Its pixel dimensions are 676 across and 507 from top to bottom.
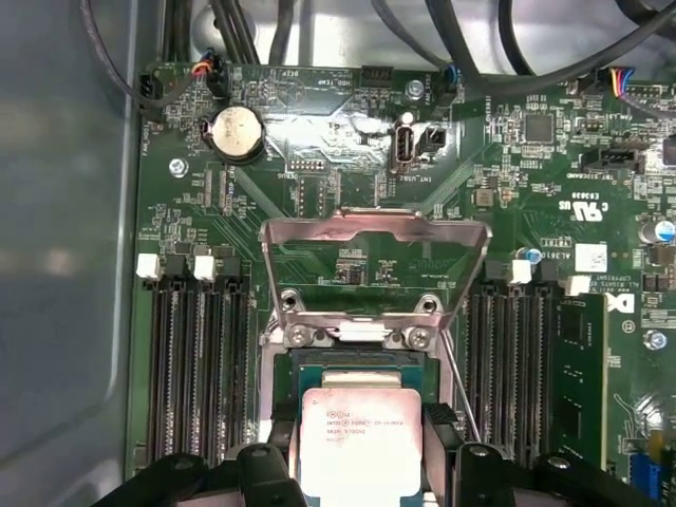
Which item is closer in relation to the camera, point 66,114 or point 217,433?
point 66,114

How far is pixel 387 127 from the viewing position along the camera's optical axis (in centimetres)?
17.1

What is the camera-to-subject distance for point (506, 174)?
0.562ft

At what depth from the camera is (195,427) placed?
164 millimetres

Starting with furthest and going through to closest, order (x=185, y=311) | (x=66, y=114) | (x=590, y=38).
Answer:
1. (x=590, y=38)
2. (x=185, y=311)
3. (x=66, y=114)

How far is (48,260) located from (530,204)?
17.3cm

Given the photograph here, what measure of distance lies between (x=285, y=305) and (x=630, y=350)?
0.466ft

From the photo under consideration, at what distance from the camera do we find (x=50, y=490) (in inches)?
4.93

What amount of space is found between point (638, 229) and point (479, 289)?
0.073 m

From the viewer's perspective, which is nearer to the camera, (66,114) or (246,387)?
(66,114)

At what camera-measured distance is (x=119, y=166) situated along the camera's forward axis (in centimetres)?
15.9

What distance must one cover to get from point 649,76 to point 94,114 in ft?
0.758

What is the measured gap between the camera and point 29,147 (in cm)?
11.0

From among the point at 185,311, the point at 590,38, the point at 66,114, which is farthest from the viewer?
the point at 590,38

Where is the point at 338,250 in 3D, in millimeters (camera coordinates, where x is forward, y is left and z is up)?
(169, 0, 3)

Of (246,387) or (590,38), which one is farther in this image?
(590,38)

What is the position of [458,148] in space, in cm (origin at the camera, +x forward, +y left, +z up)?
(17.2, -5.0, 4.5)

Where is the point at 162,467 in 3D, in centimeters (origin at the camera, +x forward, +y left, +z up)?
(9.8, 4.2, -4.9)

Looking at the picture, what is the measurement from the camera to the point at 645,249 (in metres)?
0.171

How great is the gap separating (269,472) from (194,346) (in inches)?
3.23

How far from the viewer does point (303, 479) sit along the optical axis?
0.142 m

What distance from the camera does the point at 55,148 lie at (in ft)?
0.397

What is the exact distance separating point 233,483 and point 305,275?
0.278 ft
